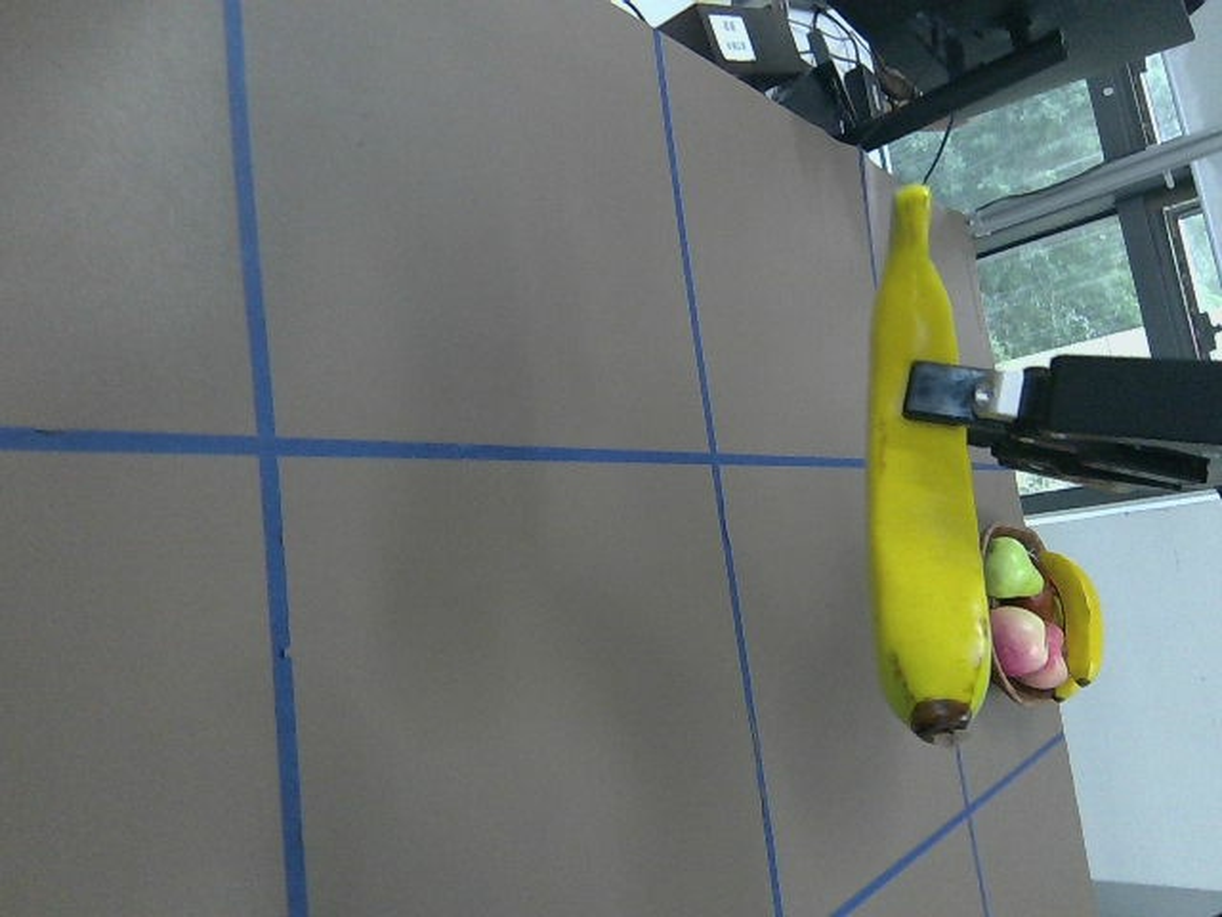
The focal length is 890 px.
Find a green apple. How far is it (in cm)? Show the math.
Position in the image: (1012, 577)
Endpoints: (1011, 540), (1015, 597)
Span in the image = √((1015 - 1011)² + (597 - 540)²) = 57 px
Real span ≈ 6.5 cm
Distance = focal length × real span / span in the image = 890 × 6.5 / 57 = 101.5 cm
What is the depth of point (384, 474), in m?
0.480
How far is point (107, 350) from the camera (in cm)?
38.2
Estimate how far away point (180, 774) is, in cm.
37.8
